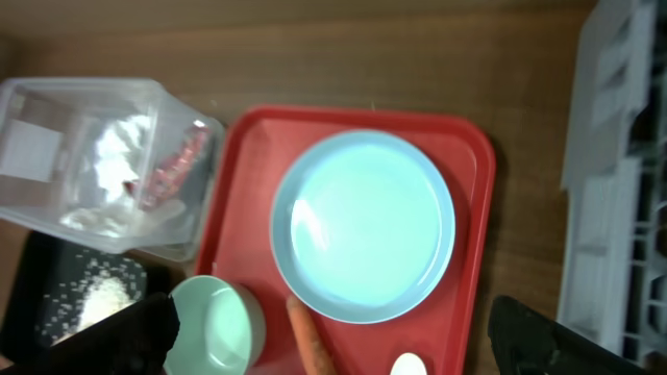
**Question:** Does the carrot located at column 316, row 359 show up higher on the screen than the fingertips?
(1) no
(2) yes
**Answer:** 1

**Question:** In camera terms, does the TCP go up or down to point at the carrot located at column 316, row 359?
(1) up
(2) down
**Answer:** 2

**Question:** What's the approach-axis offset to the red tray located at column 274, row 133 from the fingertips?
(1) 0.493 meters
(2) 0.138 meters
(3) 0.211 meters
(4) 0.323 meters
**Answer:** 4

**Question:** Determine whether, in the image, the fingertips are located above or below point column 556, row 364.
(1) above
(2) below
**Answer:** 1

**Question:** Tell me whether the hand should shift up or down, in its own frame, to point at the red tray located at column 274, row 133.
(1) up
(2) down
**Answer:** 2

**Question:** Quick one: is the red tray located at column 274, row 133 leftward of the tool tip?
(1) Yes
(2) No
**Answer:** 1

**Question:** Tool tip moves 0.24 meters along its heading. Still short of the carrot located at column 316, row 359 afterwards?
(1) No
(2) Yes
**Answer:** 1

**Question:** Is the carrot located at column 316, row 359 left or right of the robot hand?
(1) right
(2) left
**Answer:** 2

